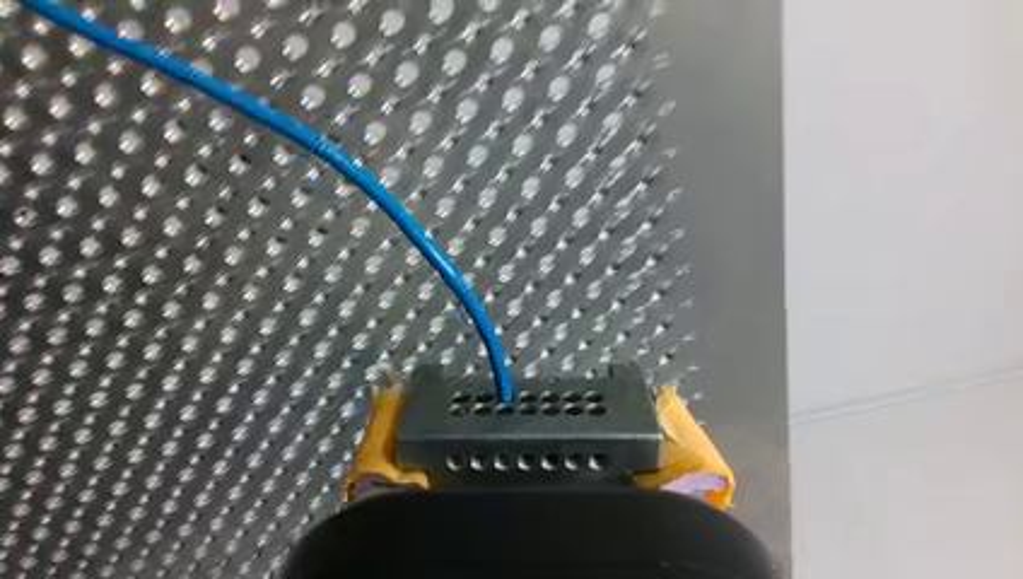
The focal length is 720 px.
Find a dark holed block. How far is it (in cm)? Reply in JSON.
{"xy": [532, 418], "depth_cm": 11.2}
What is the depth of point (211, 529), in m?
0.429
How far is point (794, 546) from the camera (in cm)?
104.5
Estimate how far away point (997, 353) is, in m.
1.188
